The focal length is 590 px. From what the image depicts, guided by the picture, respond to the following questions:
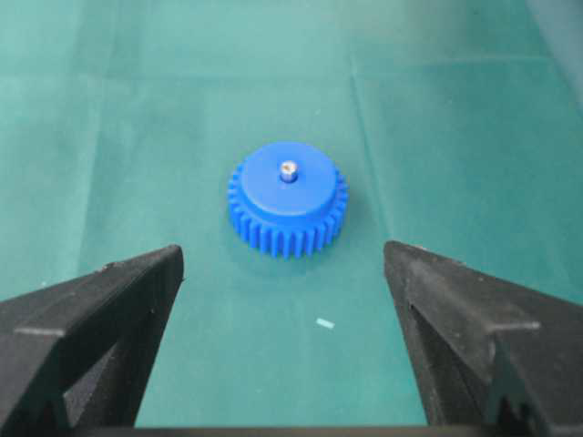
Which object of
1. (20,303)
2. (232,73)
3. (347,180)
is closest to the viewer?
(20,303)

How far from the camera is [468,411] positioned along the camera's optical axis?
11.3cm

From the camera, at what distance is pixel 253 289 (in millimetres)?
430

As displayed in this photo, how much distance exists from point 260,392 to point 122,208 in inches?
7.42

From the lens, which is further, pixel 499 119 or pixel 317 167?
pixel 499 119

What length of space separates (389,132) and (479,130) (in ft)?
0.269

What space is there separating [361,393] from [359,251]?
112mm

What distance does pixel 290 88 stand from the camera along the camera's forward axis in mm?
559

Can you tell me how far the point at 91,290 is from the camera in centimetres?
11.0

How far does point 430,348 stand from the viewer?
13.1 centimetres

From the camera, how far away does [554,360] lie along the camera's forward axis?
8.1cm

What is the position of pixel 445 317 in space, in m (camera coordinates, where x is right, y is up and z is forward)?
(0.031, -0.018, 0.116)

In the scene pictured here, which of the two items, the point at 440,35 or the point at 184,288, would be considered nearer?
the point at 184,288

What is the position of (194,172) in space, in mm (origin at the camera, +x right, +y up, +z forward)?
(-78, 46, 495)

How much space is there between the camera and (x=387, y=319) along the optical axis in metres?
0.419

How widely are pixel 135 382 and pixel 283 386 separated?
27.5 cm

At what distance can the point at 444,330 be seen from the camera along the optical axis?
0.116 meters

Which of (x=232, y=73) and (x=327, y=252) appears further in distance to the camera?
(x=232, y=73)

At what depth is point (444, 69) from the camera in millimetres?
582

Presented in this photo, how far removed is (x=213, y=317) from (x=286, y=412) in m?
0.085

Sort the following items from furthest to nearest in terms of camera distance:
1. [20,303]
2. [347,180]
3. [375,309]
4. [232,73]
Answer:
[232,73]
[347,180]
[375,309]
[20,303]

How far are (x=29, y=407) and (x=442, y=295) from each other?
0.077 m

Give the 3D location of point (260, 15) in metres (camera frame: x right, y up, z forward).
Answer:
(-0.028, 0.223, 0.625)
